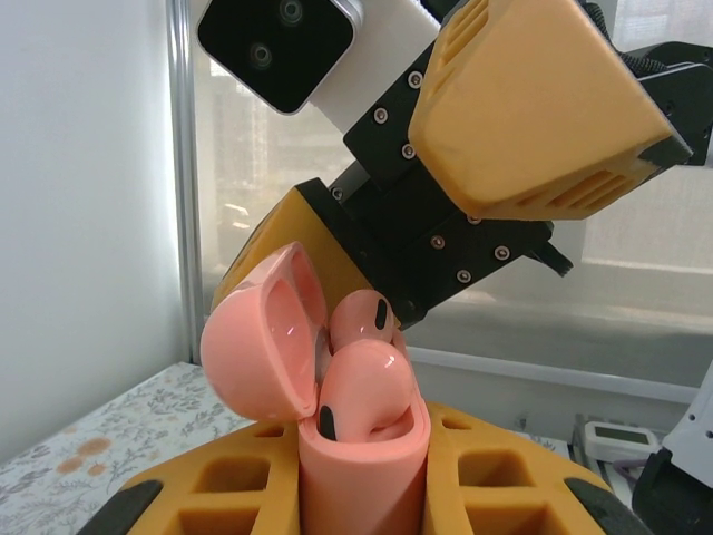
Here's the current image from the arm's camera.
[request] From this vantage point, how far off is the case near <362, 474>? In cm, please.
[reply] approx. 6.1 centimetres
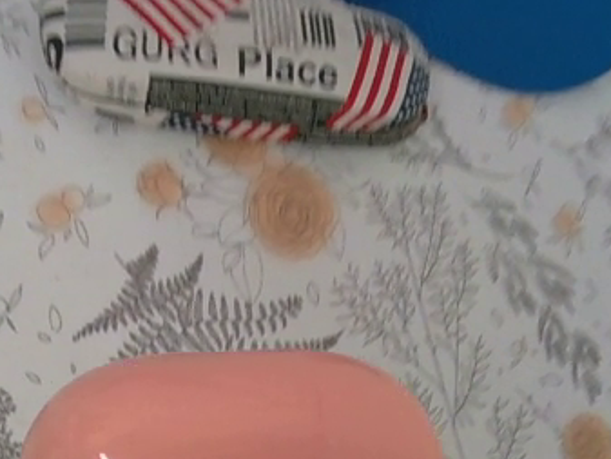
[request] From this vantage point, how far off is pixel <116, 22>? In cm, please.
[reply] approx. 26.6 centimetres
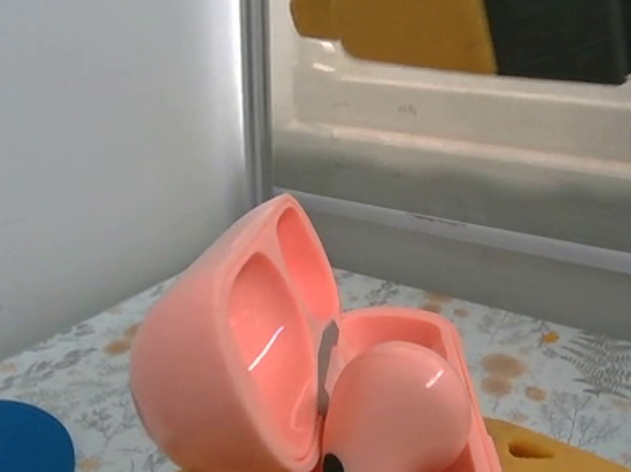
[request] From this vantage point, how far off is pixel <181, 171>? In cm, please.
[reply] approx. 89.7 centimetres
